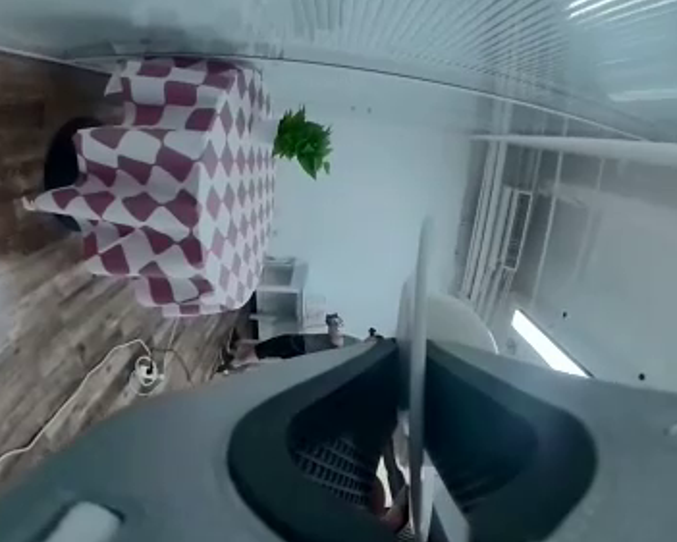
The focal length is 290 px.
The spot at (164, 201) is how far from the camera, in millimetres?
629 millimetres
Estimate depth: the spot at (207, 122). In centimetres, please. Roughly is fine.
62 centimetres
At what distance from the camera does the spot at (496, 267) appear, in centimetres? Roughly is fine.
312 centimetres
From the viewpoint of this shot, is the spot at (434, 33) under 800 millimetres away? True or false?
True
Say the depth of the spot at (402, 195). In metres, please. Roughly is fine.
3.23 metres
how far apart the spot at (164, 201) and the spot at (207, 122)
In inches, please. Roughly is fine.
8 inches
